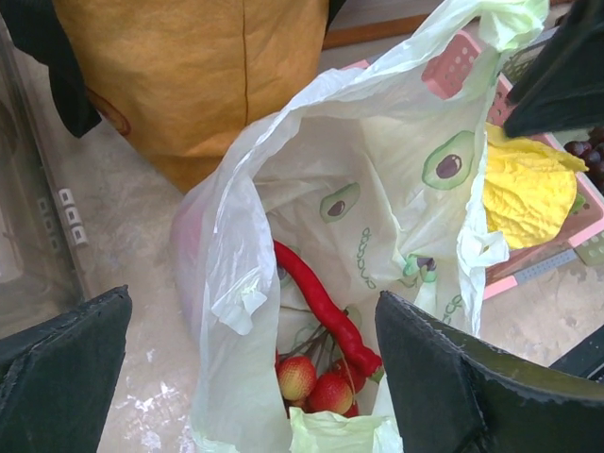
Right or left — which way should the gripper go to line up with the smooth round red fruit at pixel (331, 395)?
right
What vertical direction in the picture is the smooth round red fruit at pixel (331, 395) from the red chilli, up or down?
down
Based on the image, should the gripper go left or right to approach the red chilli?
right
